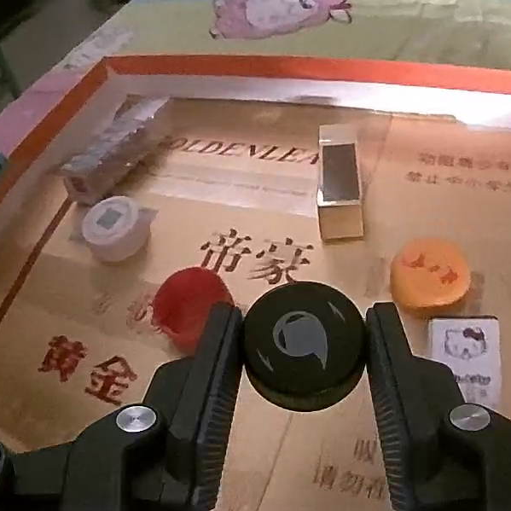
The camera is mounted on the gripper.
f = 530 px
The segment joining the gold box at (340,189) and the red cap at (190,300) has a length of 7.3 centimetres.
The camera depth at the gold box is 21.1 centimetres.
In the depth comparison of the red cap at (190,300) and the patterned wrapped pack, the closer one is the red cap.
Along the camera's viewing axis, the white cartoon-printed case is 16.0 centimetres out.
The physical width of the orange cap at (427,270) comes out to 3.0 centimetres.
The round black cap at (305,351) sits 11.2 centimetres from the camera.
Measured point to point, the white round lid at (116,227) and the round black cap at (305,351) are 14.0 centimetres apart.
